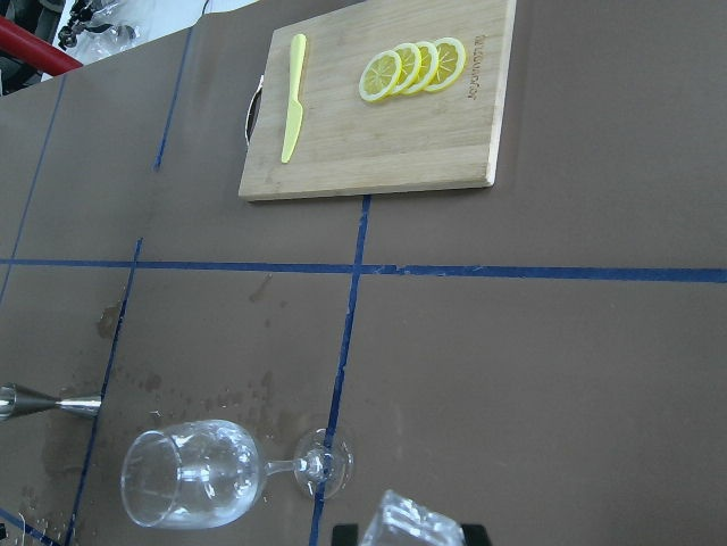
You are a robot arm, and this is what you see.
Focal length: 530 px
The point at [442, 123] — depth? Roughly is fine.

About 52 centimeters

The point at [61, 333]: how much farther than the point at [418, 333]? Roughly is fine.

About 34 centimeters

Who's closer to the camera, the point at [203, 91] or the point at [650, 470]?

The point at [650, 470]

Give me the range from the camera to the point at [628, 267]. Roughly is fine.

About 41 centimeters

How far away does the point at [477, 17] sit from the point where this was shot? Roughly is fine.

About 53 centimeters

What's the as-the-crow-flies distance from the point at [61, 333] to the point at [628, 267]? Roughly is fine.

About 82 centimeters

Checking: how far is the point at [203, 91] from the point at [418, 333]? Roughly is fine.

About 53 centimeters

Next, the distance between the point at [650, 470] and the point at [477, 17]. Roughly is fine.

About 44 centimeters

